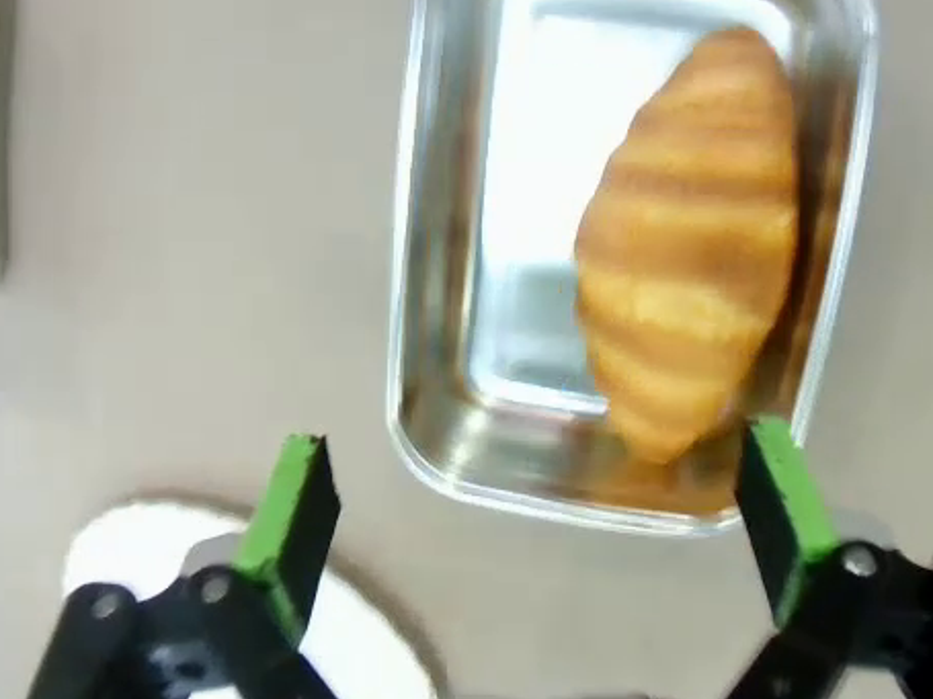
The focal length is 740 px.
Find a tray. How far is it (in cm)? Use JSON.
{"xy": [558, 3], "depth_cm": 24.1}
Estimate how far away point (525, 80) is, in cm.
25.1
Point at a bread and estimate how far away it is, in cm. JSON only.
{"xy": [685, 247], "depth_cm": 21.0}
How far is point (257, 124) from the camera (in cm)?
27.3
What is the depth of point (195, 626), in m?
0.089
